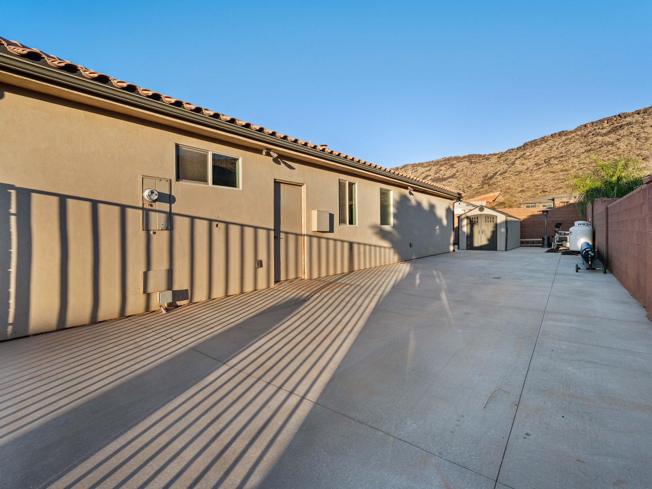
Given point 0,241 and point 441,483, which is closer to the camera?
point 441,483

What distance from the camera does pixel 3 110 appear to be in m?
3.17

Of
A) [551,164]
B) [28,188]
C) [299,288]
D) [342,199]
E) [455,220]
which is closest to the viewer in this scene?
[28,188]

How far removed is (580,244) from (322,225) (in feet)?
27.2

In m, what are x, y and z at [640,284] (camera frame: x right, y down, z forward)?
(4.30, 0.55, 4.47)

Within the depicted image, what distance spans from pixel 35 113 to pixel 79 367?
2945 millimetres

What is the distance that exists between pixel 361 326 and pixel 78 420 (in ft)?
9.05

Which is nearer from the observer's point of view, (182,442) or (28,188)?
(182,442)

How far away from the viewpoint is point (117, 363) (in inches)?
105

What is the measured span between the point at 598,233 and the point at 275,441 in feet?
37.7

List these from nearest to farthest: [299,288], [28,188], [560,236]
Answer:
[28,188], [299,288], [560,236]

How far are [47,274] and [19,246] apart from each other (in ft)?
1.34

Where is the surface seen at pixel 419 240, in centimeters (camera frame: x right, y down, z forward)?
(345, -16, 1173)

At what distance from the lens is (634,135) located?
113ft

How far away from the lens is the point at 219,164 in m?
5.16

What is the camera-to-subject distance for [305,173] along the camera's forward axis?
692 centimetres

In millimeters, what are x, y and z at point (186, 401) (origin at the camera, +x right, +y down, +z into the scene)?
(-977, 1092, 2090)

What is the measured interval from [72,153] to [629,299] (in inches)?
316

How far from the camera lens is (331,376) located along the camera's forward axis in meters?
2.51

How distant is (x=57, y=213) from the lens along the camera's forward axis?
3475 mm

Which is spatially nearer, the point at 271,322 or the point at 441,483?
the point at 441,483

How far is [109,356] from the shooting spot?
111 inches

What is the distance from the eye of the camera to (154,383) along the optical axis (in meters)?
2.34
